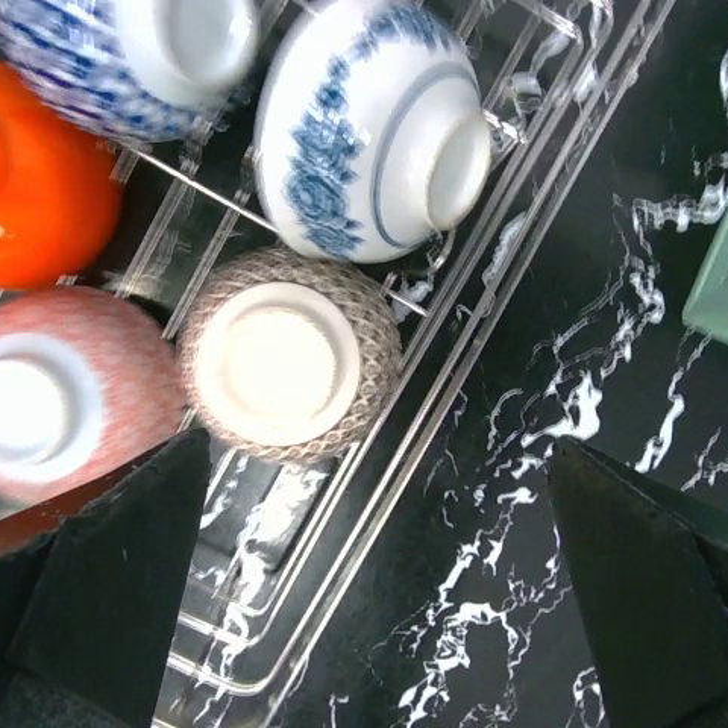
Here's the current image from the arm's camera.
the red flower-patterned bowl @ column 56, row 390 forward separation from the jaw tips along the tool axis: 79 mm.
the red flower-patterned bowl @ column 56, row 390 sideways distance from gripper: 139 mm left.
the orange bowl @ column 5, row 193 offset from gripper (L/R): 160 mm left.
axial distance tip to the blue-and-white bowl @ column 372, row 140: 125 mm.
